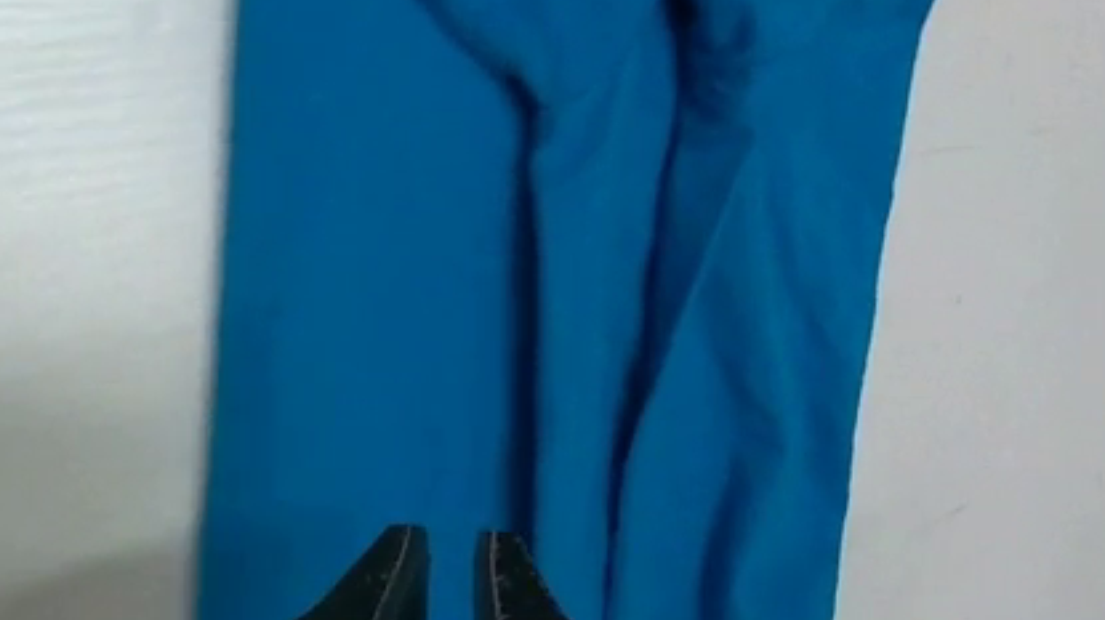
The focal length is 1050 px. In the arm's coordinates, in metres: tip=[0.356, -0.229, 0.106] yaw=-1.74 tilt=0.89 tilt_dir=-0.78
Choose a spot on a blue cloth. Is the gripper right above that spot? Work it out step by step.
Blue cloth: pixel (573, 65)
Spot straight below the gripper: (213, 444)
Gap right in the picture ≈ 0.088 m
Gap up in the picture ≈ 0.083 m
Picture right, in the arm's axes = (cos(yaw), sin(yaw)) = (cos(-1.74), sin(-1.74)) = (-0.168, -0.986)
Picture up, in the arm's axes = (-sin(yaw), cos(yaw)) = (0.986, -0.168)
Move = gap right × picture right + gap up × picture up = 0.088 × (-0.168, -0.986) + 0.083 × (0.986, -0.168) = (0.067, -0.101) m
New position = tip + move = (0.356, -0.229) + (0.067, -0.101) = (0.423, -0.330) m
Distance to move = √(0.067² + (-0.101)²) = 0.121 m
Lined up (within 0.02 m)? 0.121 ≥ 0.02, so no
